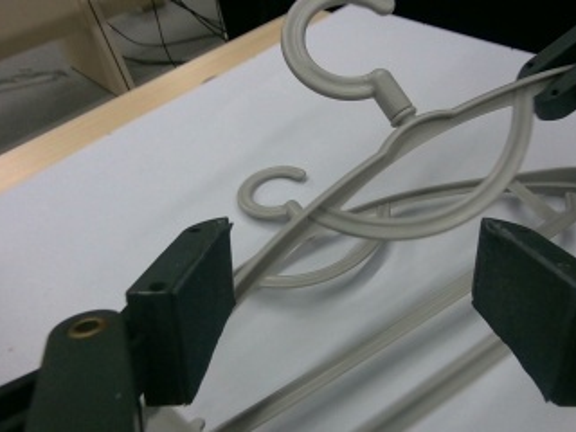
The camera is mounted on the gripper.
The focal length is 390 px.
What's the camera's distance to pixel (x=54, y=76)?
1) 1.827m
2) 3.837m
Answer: 1
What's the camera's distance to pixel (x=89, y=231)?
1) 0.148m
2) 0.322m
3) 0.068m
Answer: 2
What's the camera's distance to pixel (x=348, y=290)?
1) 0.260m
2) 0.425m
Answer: 1
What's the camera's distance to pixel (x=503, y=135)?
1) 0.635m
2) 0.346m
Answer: 2
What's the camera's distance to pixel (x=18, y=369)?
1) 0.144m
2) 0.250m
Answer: 2
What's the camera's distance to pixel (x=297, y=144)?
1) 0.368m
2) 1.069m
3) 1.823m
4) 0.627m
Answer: 1
